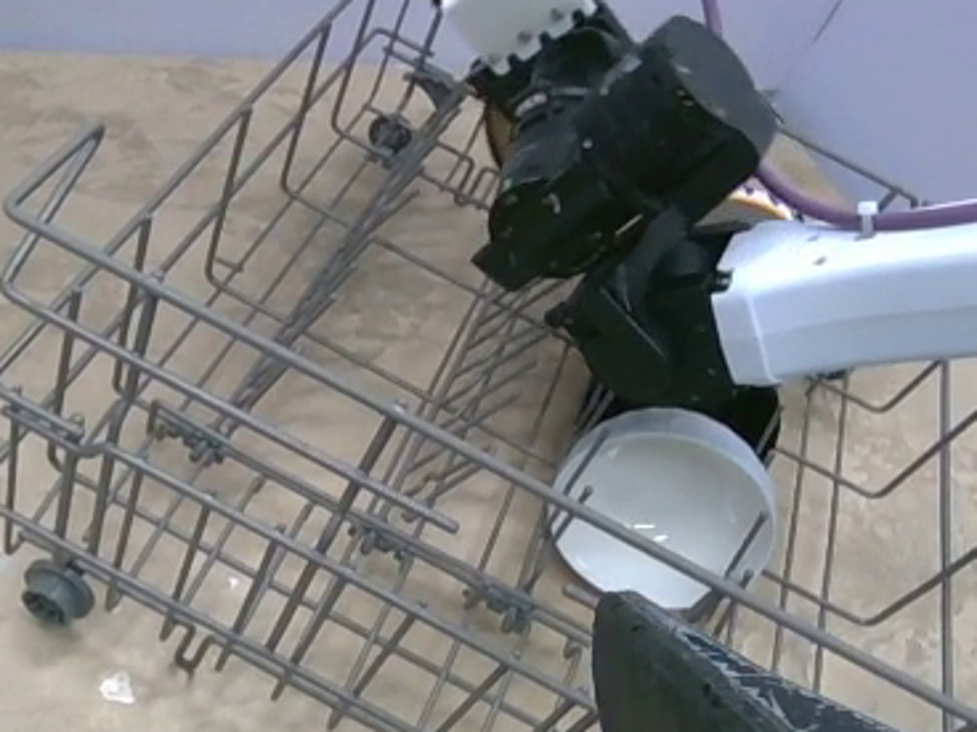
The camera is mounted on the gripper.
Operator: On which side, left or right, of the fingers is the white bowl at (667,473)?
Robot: Looks like right.
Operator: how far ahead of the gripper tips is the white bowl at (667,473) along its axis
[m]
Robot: Around 0.264 m forward.
